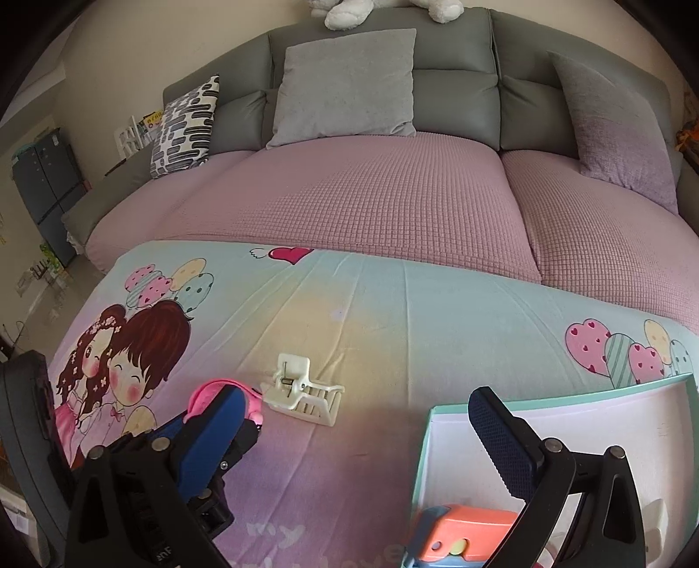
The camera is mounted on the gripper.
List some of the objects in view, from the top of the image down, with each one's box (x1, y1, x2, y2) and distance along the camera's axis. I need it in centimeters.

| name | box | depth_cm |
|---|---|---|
| black and white pillow | [150, 75, 219, 179] | 69.2 |
| white plastic clip | [261, 353, 345, 426] | 15.3 |

